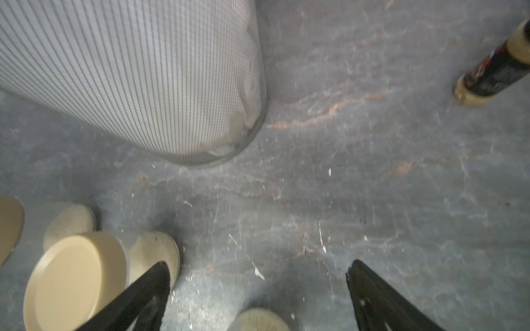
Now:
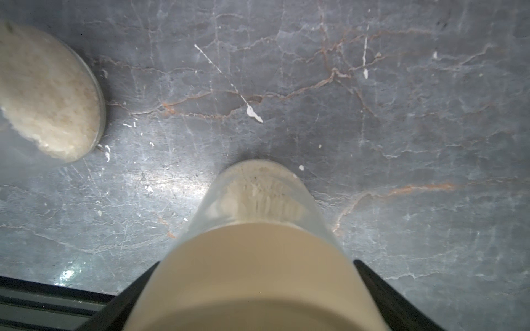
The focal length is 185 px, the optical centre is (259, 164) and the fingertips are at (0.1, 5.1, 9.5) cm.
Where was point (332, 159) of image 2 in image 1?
[314, 311]
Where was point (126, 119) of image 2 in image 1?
[188, 275]
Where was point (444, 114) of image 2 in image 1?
[388, 277]
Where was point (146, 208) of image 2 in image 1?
out of view
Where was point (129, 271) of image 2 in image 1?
out of view
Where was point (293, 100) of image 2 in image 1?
[282, 265]
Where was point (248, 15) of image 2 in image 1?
[255, 220]
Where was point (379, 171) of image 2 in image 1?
[353, 323]
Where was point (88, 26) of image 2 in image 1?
[182, 227]
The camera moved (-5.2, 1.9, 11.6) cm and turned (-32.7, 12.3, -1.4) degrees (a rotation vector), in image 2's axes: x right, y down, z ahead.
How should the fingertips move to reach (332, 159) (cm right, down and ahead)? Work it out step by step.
Same point in image 1: (314, 311)
Lens distortion: small
Without the rotation = (314, 311) rotated by (32.7, -12.3, 1.4) degrees = (263, 181)
Shift in x = 263 - 332 = -69 px
Pixels from centre = 263 - 259 = 4 px
Depth = (focal length · move right - pixels from centre · move ahead) / shift = (185 · (-5.2) - 4 · 11.6) / (-69) = (-962 - 46.4) / (-69) = -1008.4 / (-69) = 14.6 cm
Right of the camera = (x - centre x) · depth / focal length = (332 - 259) · 14.6 / 185 = 5.8 cm
Down from the camera = (y - centre y) · depth / focal length = (159 - 164) · 14.6 / 185 = -0.4 cm
Offset = (right, down, depth) - fingertips = (5.8, -0.4, 14.6) - (0.1, 5.1, 9.5) = (5.7, -5.5, 5.1) cm
Between the fingers? no
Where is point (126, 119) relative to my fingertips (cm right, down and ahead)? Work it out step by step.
Same point in image 1: (188, 275)
Lens distortion: small, but non-square pixels can throw off triangulation
Depth by eye ≈ 14.1 cm
Right of the camera ≈ -10.1 cm
Down from the camera ≈ -3.2 cm
Offset = (right, down, depth) - fingertips = (-10.1, -3.2, 14.1) - (0.1, 5.1, 9.5) = (-10.2, -8.3, 4.6) cm
Between the fingers? no
